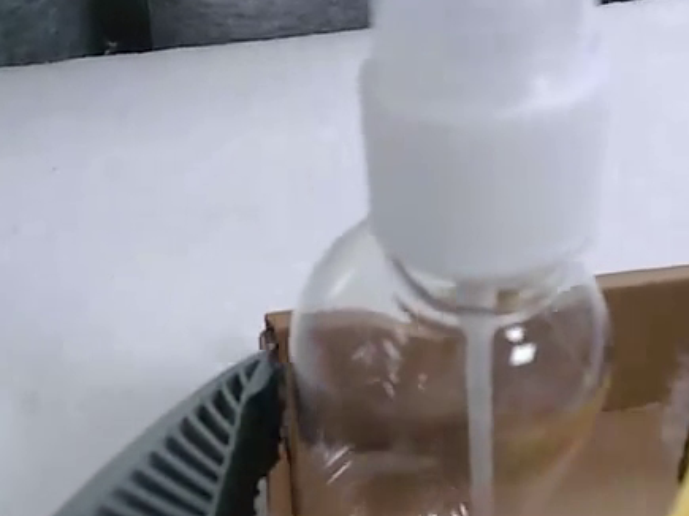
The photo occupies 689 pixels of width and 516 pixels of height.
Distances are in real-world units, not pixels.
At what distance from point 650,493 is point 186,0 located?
23.3cm

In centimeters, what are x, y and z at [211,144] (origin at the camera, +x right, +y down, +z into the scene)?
(-4.7, -4.0, 25.0)

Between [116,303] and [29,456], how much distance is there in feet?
0.16

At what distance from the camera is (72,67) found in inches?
10.98

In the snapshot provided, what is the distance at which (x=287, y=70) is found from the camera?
0.925 feet

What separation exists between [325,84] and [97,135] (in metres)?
0.09

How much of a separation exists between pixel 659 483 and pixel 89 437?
0.14 metres

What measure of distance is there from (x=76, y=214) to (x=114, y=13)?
0.12 m

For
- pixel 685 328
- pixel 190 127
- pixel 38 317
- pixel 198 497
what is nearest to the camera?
pixel 198 497

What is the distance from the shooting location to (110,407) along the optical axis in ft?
0.59

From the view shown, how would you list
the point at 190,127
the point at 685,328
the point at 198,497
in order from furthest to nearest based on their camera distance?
1. the point at 190,127
2. the point at 685,328
3. the point at 198,497

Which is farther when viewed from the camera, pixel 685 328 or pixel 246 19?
pixel 246 19

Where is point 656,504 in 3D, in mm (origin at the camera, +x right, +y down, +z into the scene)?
(74, 58, 169)

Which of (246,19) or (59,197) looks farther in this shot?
(246,19)

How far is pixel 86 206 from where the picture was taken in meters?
0.23

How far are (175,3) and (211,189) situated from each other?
3.62 inches

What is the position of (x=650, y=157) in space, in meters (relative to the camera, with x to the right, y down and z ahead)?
(0.107, -0.035, 0.252)

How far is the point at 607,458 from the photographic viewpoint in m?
0.18

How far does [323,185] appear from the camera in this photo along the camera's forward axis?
9.38 inches

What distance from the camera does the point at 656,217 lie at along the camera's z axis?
0.761 feet

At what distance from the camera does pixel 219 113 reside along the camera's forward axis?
0.26 metres

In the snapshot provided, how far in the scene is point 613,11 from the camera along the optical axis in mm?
317

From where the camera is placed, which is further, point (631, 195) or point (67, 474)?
point (631, 195)
